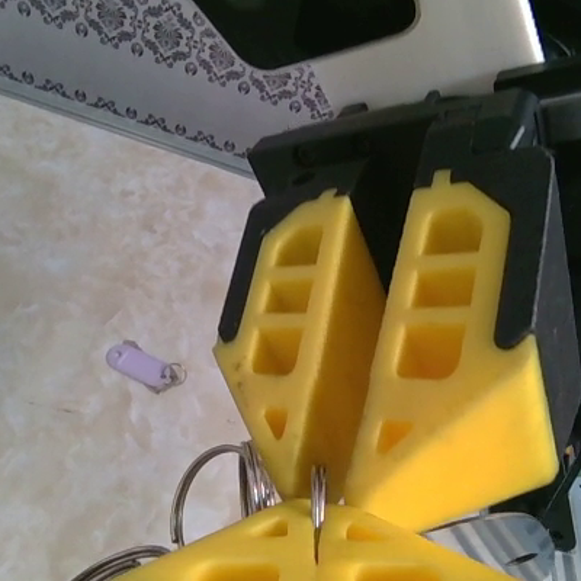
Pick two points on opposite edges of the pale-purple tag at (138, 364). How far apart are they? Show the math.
True size: about 5.9 cm
Opposite edges: (110, 350), (178, 384)
Size in the image = sqrt((178 - 110)^2 + (384 - 350)^2) = 76 px
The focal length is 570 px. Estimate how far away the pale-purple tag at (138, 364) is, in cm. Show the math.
Depth = focal length * true size / size in the image = 570 * 5.9 / 76 = 44.2 cm
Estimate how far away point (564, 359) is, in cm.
10.4
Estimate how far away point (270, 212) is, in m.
0.128
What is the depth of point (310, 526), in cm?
8.2
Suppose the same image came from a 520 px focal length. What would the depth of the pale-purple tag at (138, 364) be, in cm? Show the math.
Depth = focal length * true size / size in the image = 520 * 5.9 / 76 = 40.4 cm
